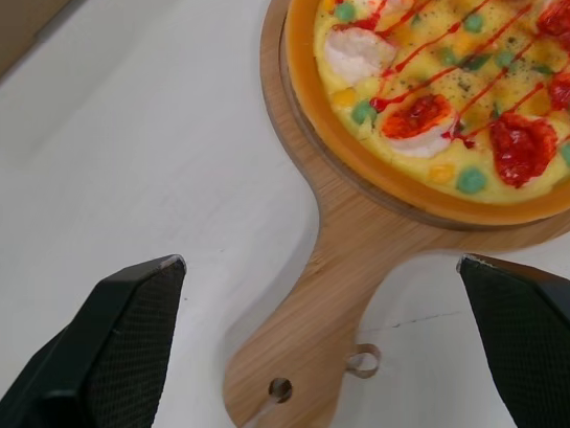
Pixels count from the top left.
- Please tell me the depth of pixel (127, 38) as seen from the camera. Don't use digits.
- twenty-one centimetres
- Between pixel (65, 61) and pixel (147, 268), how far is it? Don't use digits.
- seventeen centimetres
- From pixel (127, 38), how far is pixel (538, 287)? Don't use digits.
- twenty-two centimetres
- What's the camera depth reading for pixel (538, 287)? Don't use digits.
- seven centimetres
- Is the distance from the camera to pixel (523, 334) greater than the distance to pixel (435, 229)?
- no
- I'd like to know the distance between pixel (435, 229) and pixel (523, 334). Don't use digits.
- eleven centimetres
